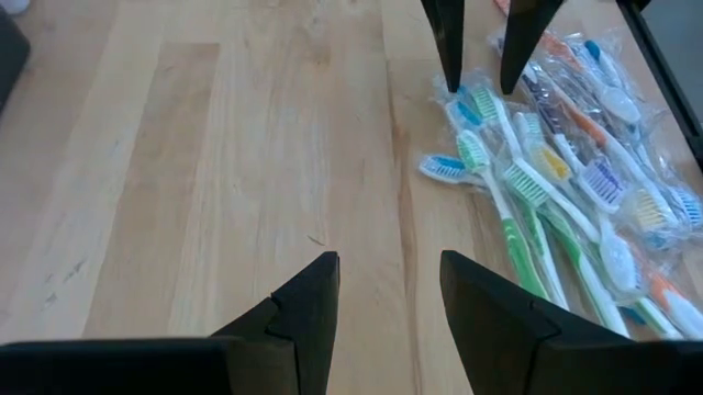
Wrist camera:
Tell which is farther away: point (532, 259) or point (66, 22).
point (66, 22)
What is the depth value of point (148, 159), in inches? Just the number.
9.8
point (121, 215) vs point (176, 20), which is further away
point (176, 20)
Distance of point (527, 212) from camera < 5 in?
Nope
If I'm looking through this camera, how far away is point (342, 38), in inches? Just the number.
12.1
